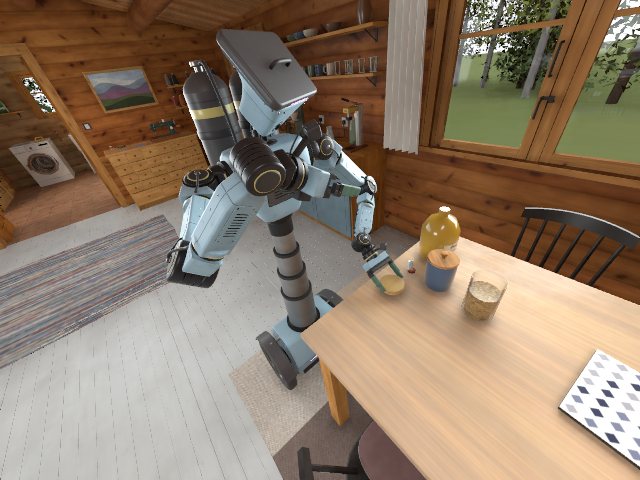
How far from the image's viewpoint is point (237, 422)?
53.93 inches

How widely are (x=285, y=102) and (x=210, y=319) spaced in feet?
6.030

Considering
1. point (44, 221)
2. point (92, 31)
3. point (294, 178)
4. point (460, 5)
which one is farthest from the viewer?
point (44, 221)

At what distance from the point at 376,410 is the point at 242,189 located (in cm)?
69.3

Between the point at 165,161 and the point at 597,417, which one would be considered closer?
the point at 597,417

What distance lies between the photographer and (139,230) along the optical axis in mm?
3298

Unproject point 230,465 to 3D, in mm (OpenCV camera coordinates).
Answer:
(-445, 1121, 1223)

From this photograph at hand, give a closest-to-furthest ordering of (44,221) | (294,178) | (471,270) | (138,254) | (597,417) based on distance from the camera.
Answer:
(294,178), (597,417), (471,270), (138,254), (44,221)

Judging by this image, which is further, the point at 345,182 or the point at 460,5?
the point at 460,5

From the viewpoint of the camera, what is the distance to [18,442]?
1415mm

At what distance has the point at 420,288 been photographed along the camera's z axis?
3.339ft

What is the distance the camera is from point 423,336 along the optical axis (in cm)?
84.9

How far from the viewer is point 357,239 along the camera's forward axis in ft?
3.379

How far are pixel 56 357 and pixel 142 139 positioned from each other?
10.572 ft

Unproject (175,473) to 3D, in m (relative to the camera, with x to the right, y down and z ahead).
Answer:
(-0.718, 1.161, 1.223)

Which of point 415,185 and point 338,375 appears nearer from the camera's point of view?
point 338,375

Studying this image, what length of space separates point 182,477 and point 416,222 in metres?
2.402

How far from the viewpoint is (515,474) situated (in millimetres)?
559

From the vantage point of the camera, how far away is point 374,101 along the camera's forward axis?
2140mm

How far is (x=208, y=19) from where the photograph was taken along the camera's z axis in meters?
3.256

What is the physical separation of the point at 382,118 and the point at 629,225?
1.707m

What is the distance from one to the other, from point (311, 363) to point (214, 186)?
1142mm

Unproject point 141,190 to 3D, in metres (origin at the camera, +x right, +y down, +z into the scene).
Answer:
(-2.676, -0.742, 3.689)
